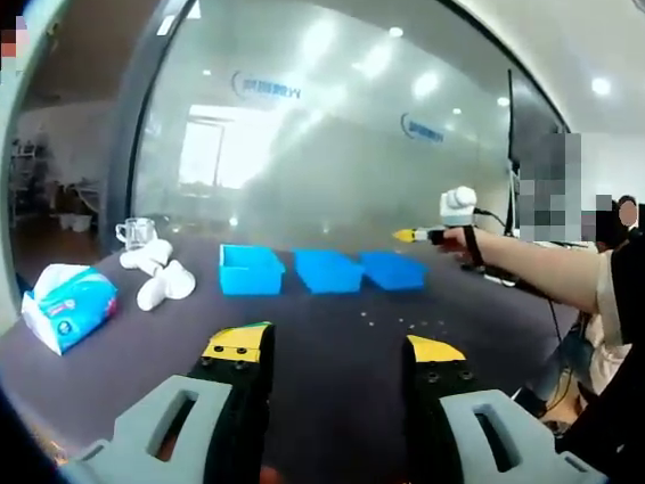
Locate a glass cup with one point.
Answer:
(135, 232)

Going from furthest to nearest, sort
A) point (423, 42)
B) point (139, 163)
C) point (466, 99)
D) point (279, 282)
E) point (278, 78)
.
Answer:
point (466, 99)
point (423, 42)
point (278, 78)
point (139, 163)
point (279, 282)

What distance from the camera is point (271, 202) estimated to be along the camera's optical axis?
0.75 m

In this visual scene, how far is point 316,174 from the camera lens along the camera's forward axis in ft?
2.55

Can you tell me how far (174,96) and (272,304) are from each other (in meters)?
0.70

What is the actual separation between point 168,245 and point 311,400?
453mm

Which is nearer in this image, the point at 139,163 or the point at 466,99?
the point at 139,163

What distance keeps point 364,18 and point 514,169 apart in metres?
0.87

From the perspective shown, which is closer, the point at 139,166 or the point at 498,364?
the point at 498,364

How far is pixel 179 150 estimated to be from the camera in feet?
2.02

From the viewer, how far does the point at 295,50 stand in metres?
0.64

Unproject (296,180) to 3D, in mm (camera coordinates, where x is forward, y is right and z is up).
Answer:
(759, -84, 197)

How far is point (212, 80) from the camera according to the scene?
588 millimetres

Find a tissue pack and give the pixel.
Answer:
[67, 308]

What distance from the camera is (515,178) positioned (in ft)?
2.26

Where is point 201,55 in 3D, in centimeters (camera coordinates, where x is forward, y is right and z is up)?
(54.4, -42.0, 60.2)

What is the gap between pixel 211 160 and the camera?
2.162 ft

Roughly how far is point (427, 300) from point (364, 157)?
549 mm

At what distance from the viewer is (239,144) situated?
0.68 m
